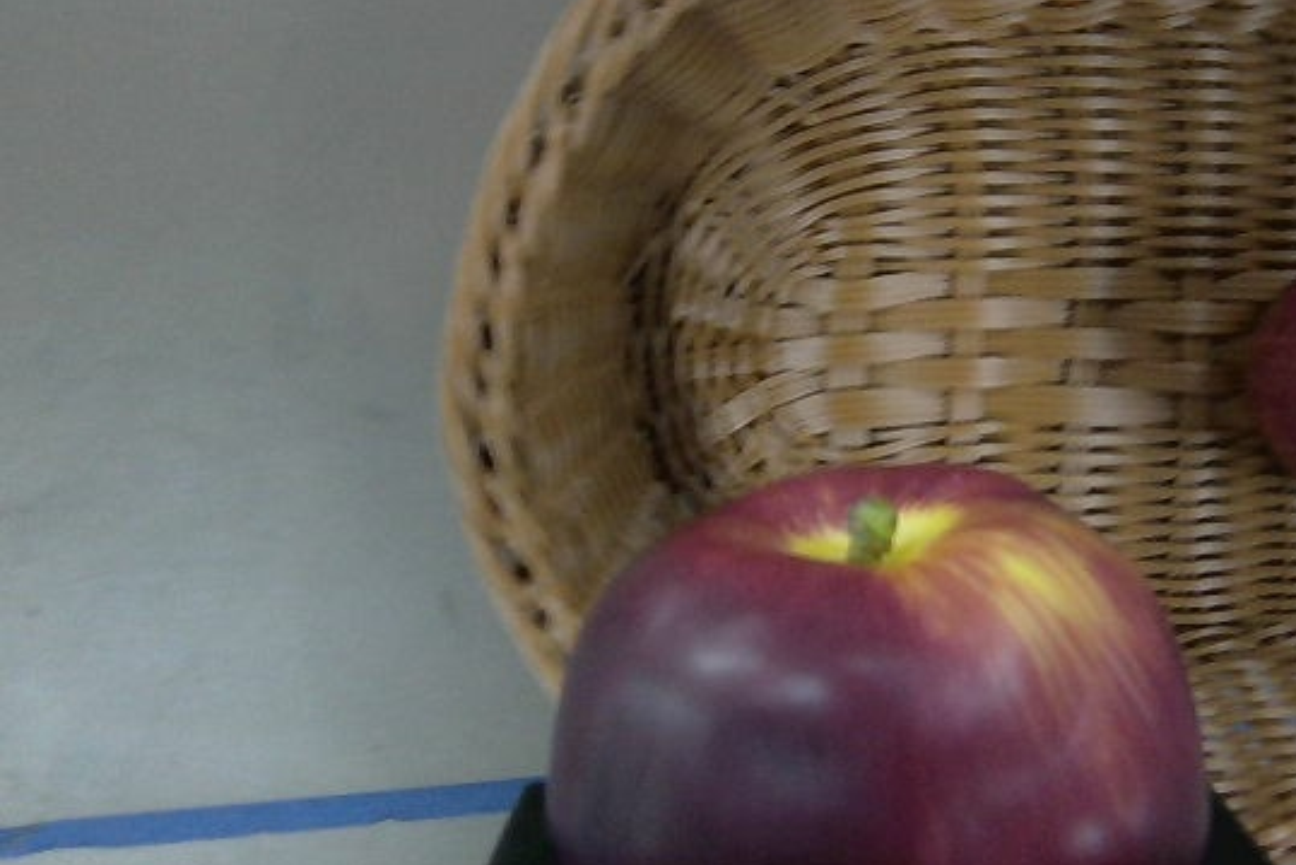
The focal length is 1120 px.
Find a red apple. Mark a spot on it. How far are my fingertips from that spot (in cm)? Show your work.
Where the fingertips would meet: pixel (858, 820), depth: about 16.0 cm
Red apple: pixel (863, 760), depth: about 11.8 cm
Ahead = object depth - fingertip depth = 11.8 - 16.0 = -4.2 cm
Right of the fingertips: about -0.3 cm
Down from the fingertips: about -2.2 cm
Straight-line distance = sqrt(ahead^2 + right^2 + down^2) = sqrt((-4.2)^2 + (-0.3)^2 + (-2.2)^2) = 4.8 cm
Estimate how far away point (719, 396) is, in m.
0.309
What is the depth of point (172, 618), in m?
0.310
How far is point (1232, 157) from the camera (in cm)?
31.2
